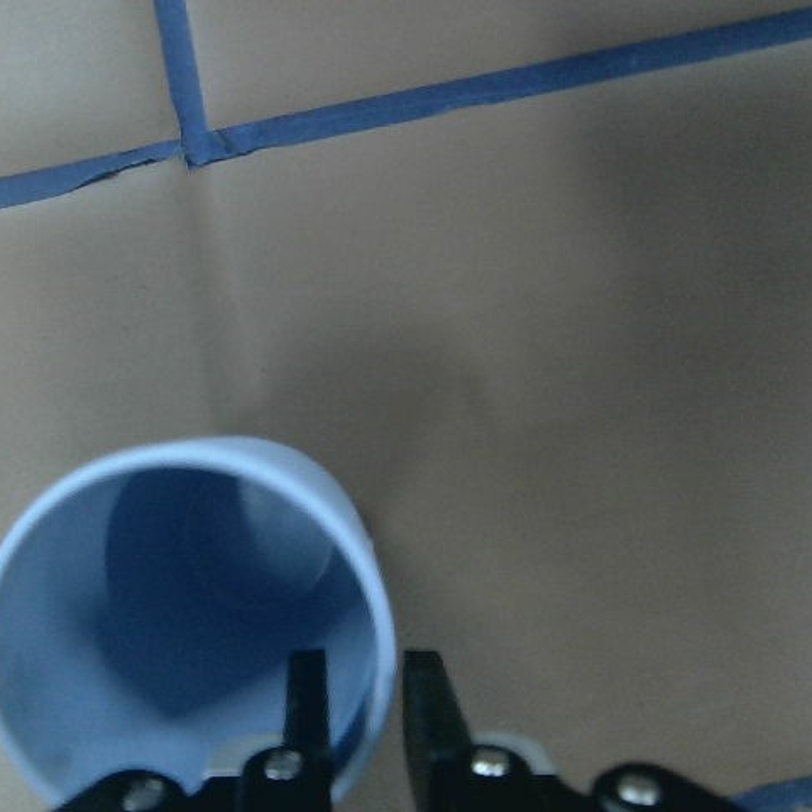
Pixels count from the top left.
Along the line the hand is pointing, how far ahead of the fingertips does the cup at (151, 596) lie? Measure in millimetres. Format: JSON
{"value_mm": 40}
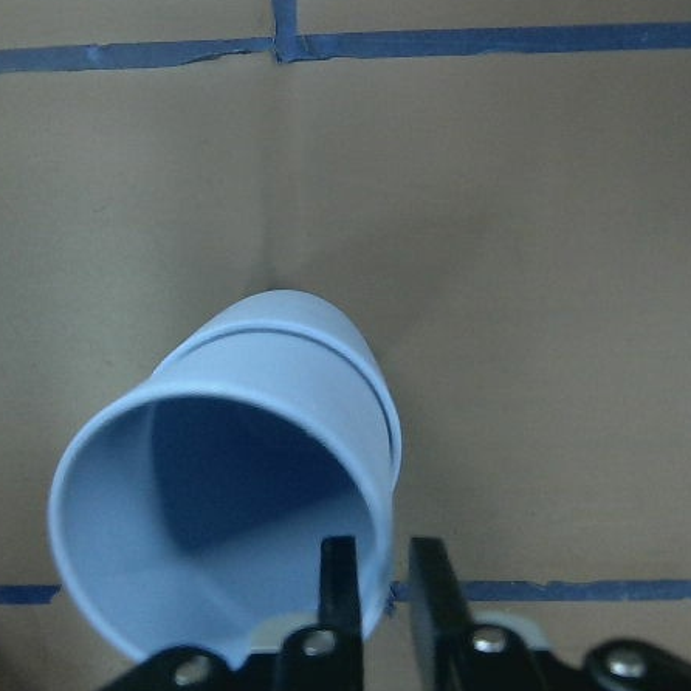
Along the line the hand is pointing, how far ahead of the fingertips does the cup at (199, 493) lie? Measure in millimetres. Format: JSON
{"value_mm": 59}
